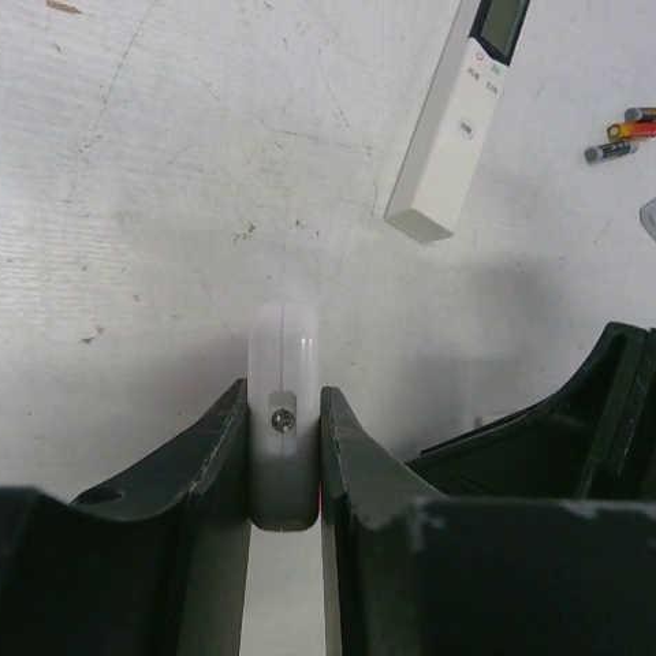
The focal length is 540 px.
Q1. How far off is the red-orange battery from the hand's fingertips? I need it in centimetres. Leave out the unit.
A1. 32

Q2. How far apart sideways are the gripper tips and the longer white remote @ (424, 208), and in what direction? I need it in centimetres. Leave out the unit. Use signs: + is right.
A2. 6

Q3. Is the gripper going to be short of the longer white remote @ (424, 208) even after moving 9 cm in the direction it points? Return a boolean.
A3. true

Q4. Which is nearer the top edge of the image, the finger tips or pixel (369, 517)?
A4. the finger tips

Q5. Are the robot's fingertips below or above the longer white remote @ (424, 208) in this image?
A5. below

